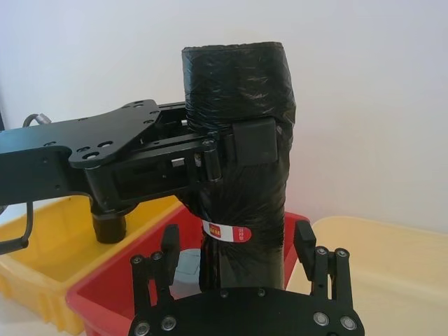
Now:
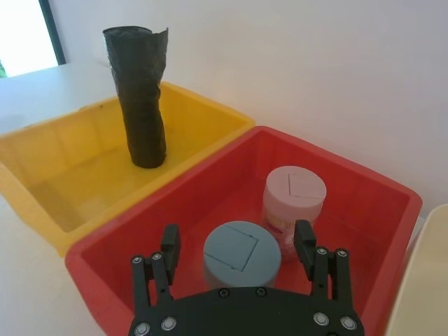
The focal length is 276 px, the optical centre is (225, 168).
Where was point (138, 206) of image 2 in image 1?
[117, 256]
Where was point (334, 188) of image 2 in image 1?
hidden
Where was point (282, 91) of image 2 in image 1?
hidden
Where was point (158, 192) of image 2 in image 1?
[130, 245]
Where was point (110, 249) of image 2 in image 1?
[98, 290]
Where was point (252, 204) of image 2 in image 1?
hidden
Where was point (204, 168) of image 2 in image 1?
[161, 226]
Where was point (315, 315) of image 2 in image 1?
on the gripper
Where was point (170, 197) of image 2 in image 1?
[139, 248]
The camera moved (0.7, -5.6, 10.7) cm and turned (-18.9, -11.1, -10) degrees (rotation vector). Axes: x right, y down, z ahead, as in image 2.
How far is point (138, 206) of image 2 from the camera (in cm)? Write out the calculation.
Same point in image 1: (117, 256)
Lens distortion: small
Without the rotation = (117, 256) rotated by (18.9, 11.1, 10) degrees = (173, 147)
Parallax in y = 147 − 206 = -59 px
Pixels from centre = 147 − 168 = -21 px
Depth = (focal length × move down − pixels from centre × move ahead) ÷ parallax = (276 × (-5.6) − (-21) × 10.7) ÷ (-59) = (-1545.6 − (-224.7)) ÷ (-59) = -1320.9 ÷ (-59) = 22.4 cm
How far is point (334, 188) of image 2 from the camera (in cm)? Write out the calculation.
Same point in image 1: hidden, so can't triangulate
Depth by eye ≈ 29.4 cm
